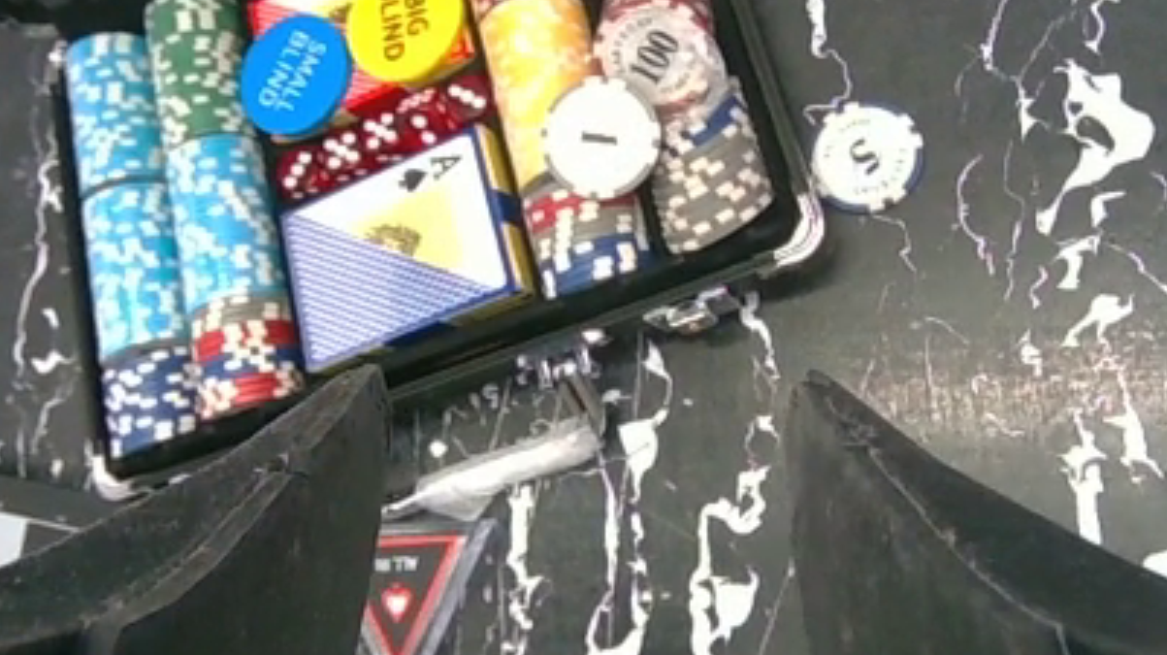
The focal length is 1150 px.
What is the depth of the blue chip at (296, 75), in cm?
47.2
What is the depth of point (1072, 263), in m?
0.36
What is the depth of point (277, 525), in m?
0.10
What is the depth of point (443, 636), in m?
0.41
